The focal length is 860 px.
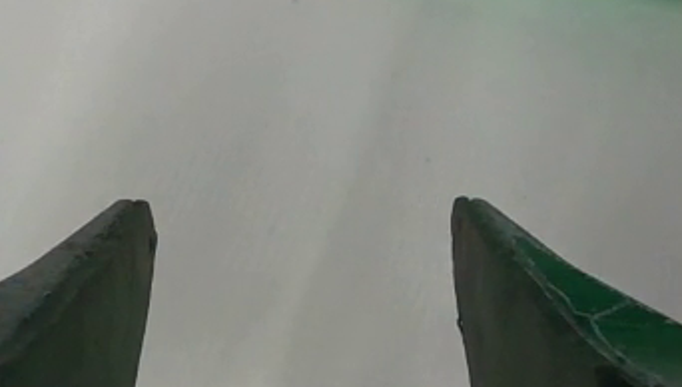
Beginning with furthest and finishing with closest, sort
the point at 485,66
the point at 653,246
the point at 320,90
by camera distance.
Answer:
the point at 320,90, the point at 485,66, the point at 653,246

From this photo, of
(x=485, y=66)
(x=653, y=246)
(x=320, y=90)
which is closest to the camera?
(x=653, y=246)

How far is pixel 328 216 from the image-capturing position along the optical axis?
0.974 feet

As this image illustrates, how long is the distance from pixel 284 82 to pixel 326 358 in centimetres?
9.9

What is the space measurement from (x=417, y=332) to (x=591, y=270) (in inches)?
2.22

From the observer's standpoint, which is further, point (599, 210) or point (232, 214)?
point (232, 214)

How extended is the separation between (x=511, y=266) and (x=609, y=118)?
0.559ft

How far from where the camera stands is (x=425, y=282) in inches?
10.97

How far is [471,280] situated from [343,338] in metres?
0.154

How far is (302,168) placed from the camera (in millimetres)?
304

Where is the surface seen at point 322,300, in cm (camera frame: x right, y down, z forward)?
(-0.7, 3.5, 29.1)

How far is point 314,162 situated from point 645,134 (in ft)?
0.358

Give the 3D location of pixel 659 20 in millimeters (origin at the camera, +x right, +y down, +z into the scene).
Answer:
(98, -54, 266)

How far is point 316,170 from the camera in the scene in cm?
30.2

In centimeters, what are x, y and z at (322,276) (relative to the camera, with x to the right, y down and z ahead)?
(-0.7, 2.7, 29.3)

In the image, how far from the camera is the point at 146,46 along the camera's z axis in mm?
343

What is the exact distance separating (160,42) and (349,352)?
0.146 metres

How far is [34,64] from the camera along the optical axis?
36.5 centimetres

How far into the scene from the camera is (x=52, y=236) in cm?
34.1

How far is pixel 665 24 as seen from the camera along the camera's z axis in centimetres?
26.5

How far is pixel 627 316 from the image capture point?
95 mm

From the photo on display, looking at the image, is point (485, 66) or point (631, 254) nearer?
point (631, 254)

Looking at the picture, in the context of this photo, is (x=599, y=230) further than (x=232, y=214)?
No
